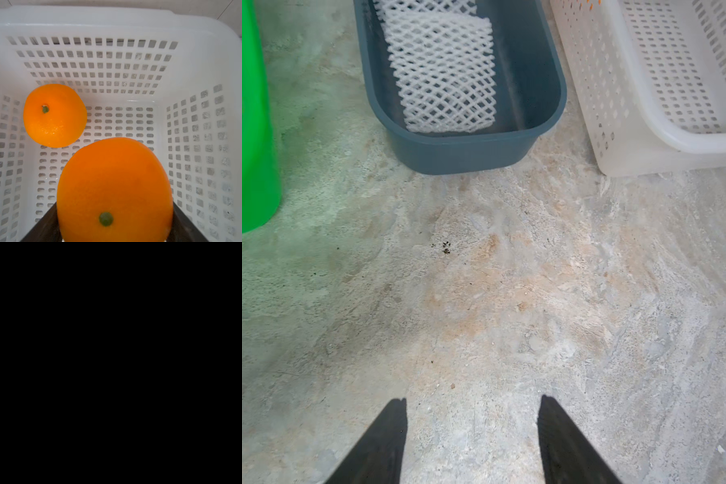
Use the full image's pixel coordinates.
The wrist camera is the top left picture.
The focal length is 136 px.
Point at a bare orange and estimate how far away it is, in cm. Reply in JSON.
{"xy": [113, 178], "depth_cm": 6.9}
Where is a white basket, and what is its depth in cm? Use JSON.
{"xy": [91, 23], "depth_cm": 12.1}
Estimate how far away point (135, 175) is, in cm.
7.0
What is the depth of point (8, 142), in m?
0.167
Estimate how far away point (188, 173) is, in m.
0.154
